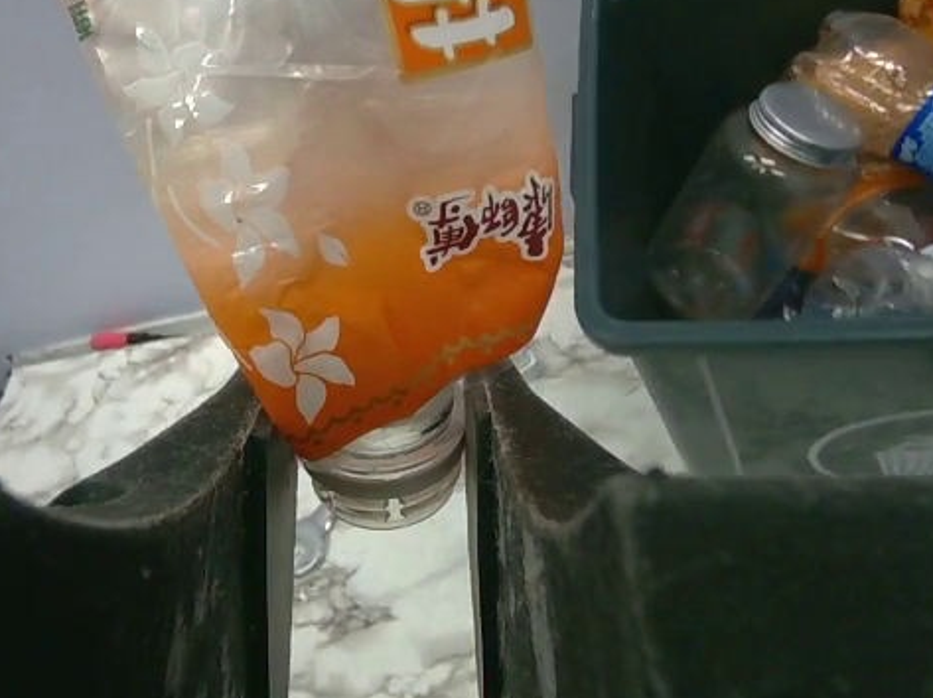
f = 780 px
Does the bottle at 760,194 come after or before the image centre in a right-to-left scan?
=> before
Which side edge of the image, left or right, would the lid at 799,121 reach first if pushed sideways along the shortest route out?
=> right
